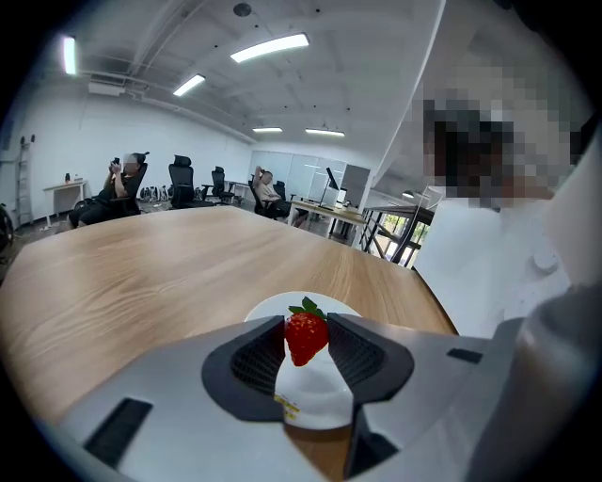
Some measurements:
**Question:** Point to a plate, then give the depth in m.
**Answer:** x=271, y=304, 0.179 metres

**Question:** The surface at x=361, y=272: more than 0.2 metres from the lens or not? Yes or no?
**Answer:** Yes

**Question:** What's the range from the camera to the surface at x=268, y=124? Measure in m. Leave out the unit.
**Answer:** 4.850

